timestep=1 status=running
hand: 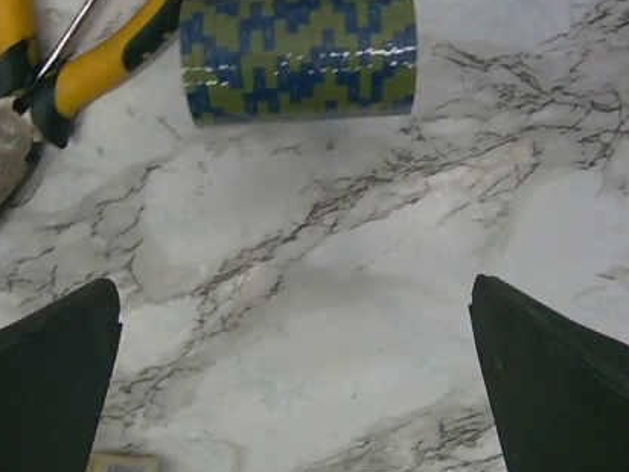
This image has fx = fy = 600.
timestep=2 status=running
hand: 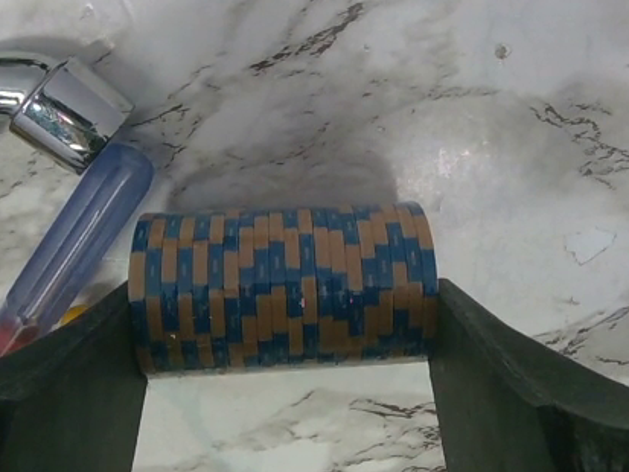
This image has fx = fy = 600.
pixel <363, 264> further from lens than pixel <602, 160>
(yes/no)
no
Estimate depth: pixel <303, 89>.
148mm
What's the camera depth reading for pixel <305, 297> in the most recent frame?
128mm
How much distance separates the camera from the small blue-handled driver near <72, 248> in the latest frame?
147mm
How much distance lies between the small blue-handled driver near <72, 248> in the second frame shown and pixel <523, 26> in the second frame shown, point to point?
125mm
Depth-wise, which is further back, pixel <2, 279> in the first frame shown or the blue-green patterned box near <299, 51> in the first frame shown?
pixel <2, 279> in the first frame shown
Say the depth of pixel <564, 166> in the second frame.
164mm
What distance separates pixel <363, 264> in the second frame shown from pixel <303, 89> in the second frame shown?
48mm
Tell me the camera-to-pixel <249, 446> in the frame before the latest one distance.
258mm
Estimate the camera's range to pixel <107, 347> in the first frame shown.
140mm
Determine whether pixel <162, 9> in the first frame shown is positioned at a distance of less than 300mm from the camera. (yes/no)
yes
